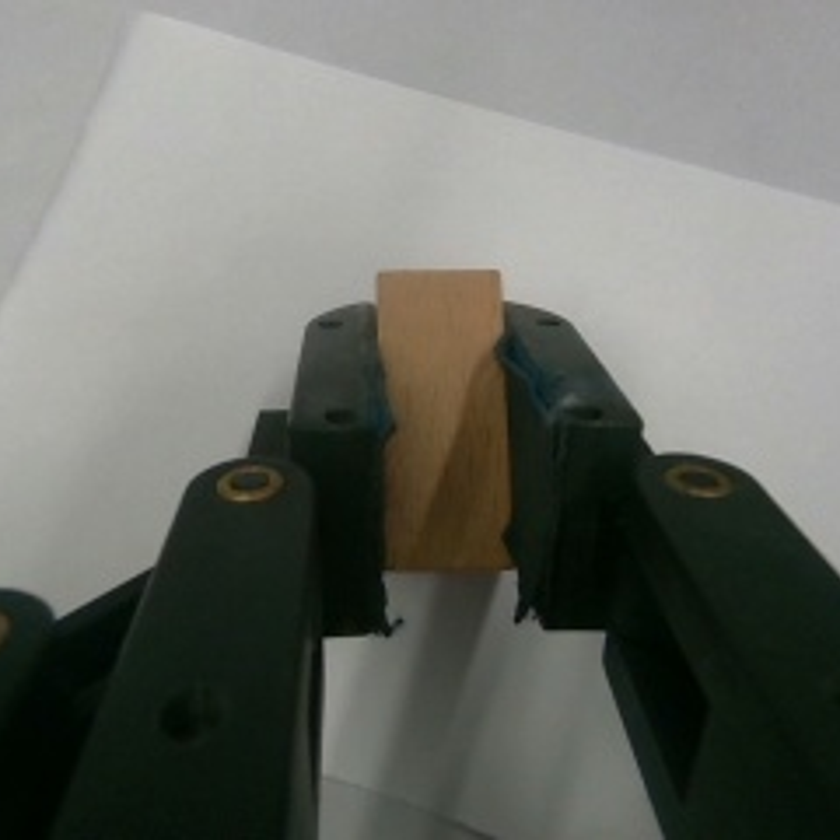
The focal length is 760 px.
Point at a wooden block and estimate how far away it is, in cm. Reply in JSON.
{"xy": [446, 421], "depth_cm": 9.8}
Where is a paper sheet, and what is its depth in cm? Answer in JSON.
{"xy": [733, 351], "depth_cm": 11.5}
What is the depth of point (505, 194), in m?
0.121
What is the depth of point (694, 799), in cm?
6.4
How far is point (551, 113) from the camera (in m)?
0.124
